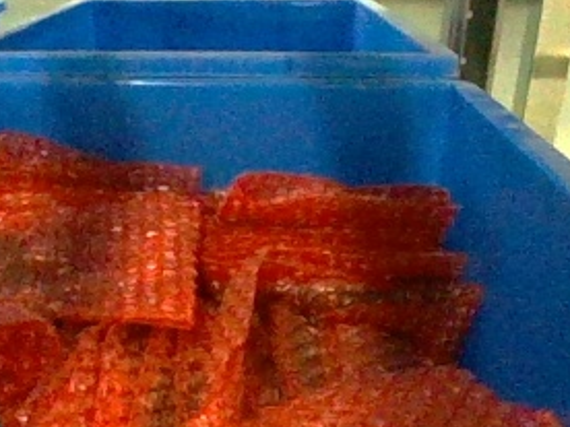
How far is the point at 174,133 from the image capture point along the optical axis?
552mm

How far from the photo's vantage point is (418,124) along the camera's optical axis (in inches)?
22.09

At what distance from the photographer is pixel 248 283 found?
409 millimetres

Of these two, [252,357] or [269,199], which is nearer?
[252,357]

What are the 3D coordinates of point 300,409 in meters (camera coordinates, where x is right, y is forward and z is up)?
(0.006, 0.318, -0.076)

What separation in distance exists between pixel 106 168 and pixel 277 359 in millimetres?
185

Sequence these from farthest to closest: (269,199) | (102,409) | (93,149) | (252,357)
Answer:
(93,149)
(269,199)
(252,357)
(102,409)

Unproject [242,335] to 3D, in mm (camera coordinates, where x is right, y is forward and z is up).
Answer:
(-19, 371, -55)

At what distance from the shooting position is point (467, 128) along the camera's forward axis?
0.51 meters

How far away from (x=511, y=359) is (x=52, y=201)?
0.27 m

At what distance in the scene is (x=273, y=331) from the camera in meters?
0.43

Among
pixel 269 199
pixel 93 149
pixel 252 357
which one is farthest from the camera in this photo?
pixel 93 149

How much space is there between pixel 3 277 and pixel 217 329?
12.0 cm

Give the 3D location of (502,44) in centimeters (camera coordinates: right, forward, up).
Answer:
(20.7, 80.7, 16.1)

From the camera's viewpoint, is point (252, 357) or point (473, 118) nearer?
point (252, 357)

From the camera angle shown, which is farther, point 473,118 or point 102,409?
point 473,118

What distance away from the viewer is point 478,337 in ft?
1.50

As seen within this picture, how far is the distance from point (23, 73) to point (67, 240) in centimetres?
15.2

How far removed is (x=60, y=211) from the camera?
0.48 m

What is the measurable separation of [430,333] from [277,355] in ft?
0.33

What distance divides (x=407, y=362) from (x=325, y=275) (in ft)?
0.21

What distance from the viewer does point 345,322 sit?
1.467 feet

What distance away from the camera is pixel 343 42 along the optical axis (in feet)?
3.21
